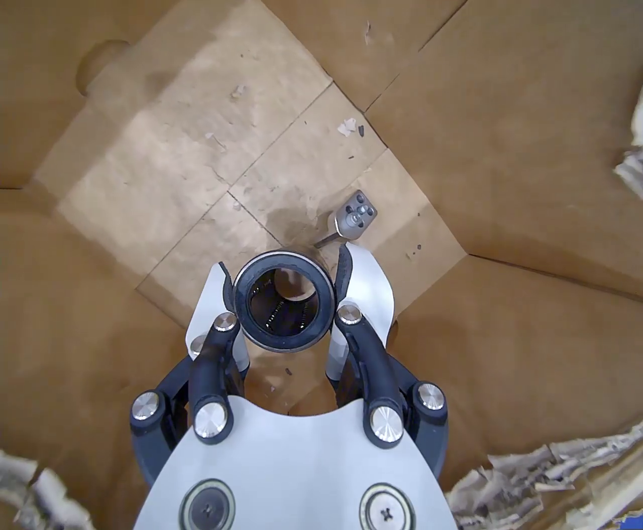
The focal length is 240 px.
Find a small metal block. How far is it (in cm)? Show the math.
Location: (354, 215)
Opposite edges: (319, 248), (370, 202)
Span in pixels = √((370 − 319)² + (248 − 202)²) = 69 px
Real span ≈ 5.3 cm
Distance from the camera = focal length × real span ÷ span in pixels = 240 × 5.3 ÷ 69 = 18.4 cm
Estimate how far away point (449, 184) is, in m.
0.159
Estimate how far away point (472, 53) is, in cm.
8.1
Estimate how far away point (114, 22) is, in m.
0.130
